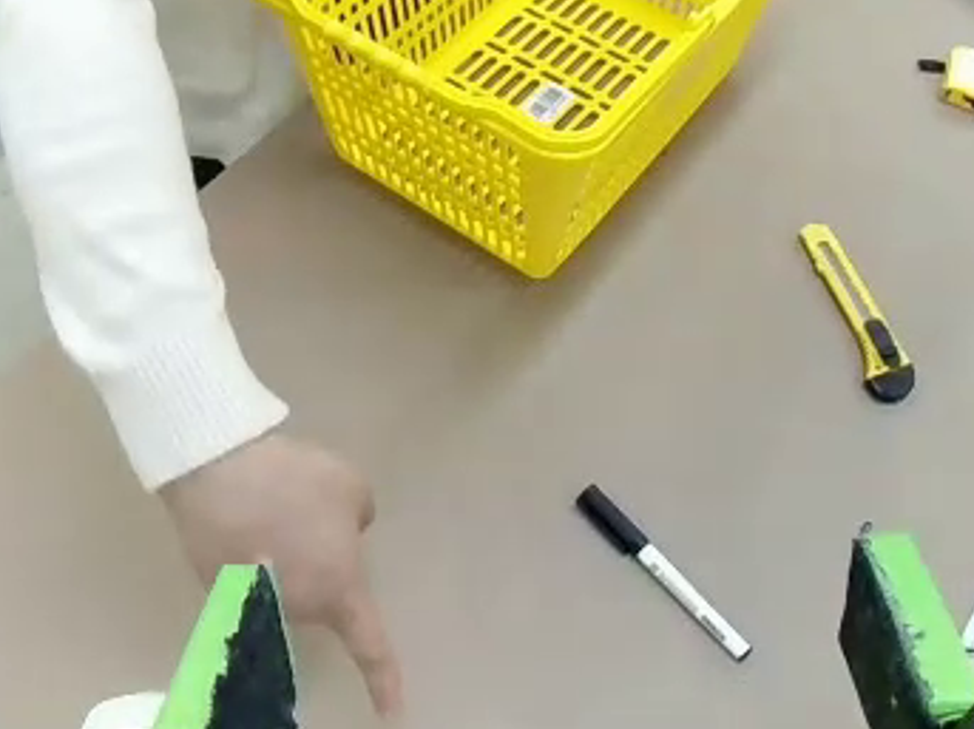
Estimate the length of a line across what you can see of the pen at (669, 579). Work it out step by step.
Real size: about 13.6 cm
Opposite edges: (582, 492), (745, 655)
Apparent size = sqrt((745 - 582)^2 + (655 - 492)^2) = 231 px
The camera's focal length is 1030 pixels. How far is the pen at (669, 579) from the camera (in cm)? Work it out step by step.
Depth = focal length * real size / apparent size = 1030 * 13.6 / 231 = 60.6 cm
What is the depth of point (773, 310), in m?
0.693
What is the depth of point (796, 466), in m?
0.627
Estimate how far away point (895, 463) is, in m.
0.630
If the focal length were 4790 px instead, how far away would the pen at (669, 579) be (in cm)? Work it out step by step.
Depth = focal length * real size / apparent size = 4790 * 13.6 / 231 = 282.0 cm
